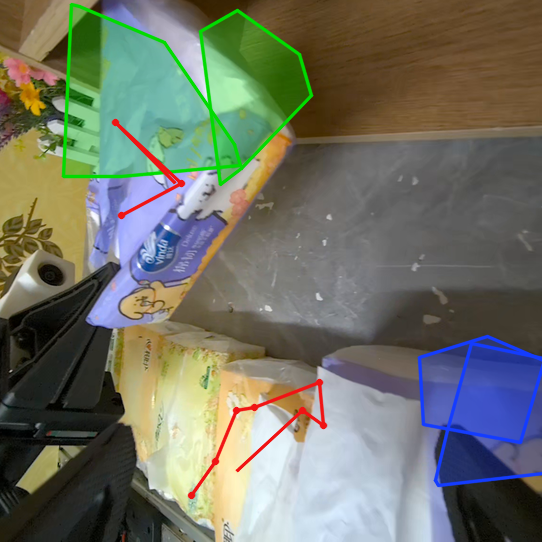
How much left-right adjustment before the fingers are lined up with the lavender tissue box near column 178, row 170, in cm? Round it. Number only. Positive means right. -4
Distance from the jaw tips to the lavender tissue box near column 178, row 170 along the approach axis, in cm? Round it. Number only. 7
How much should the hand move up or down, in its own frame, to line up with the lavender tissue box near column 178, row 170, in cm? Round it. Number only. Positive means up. 6
